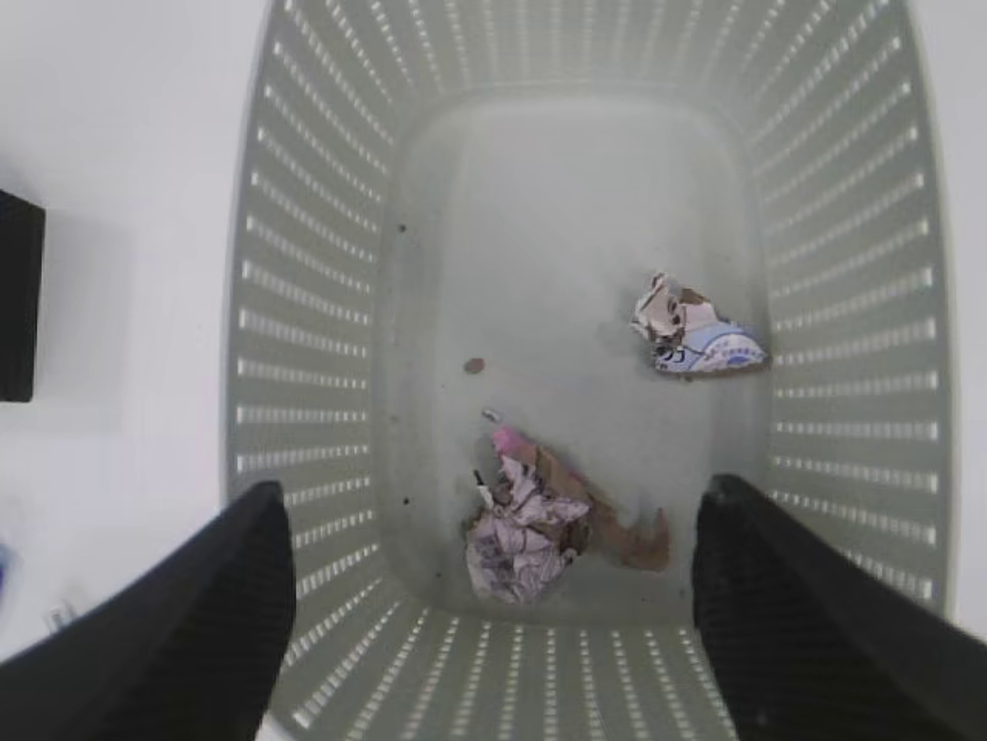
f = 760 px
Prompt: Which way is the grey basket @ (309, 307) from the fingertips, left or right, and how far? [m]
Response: 0.048 m left

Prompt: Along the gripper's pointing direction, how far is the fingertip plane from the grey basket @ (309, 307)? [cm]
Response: Roughly 9.6 cm

